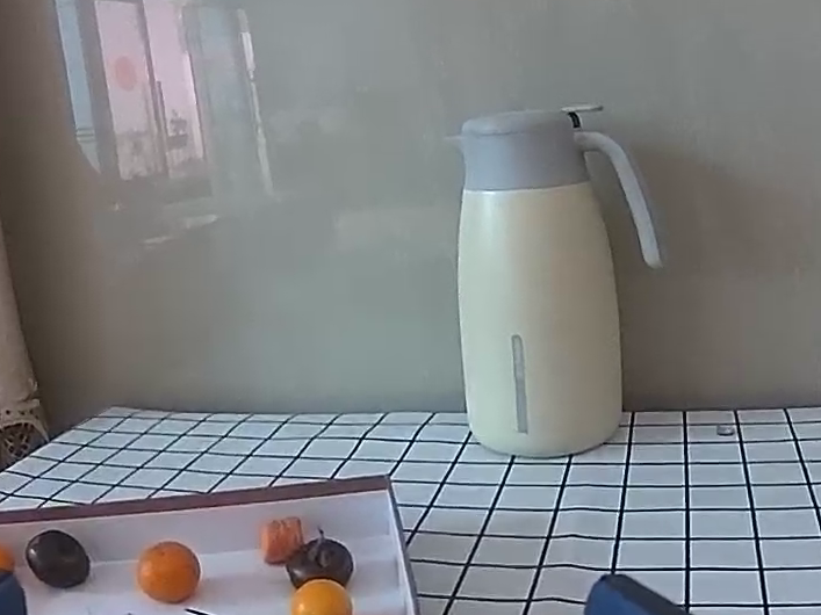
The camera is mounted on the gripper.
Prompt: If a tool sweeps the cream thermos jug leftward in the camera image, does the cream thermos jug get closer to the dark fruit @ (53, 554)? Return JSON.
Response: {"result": "yes"}

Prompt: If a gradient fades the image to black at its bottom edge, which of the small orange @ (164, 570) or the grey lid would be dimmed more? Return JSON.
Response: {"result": "the small orange"}

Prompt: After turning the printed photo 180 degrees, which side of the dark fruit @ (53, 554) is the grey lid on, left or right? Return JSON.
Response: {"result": "left"}

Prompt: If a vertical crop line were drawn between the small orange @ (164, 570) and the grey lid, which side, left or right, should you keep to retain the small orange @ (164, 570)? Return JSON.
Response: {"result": "left"}

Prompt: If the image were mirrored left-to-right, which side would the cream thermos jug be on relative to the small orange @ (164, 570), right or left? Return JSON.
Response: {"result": "left"}

